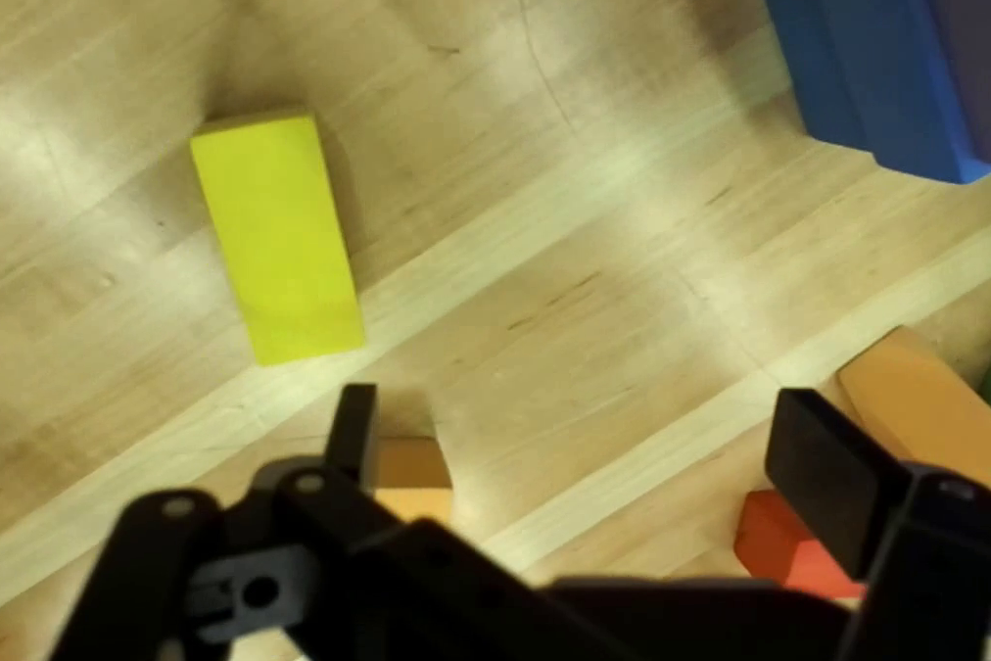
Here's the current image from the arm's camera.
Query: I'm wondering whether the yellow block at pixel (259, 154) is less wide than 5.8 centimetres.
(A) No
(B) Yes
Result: (B)
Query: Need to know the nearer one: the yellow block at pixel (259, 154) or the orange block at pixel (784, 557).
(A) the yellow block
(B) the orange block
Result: (A)
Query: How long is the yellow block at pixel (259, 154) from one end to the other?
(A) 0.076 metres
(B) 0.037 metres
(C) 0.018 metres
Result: (A)
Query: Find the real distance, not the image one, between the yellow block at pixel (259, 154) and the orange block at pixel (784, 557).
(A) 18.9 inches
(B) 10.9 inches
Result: (B)
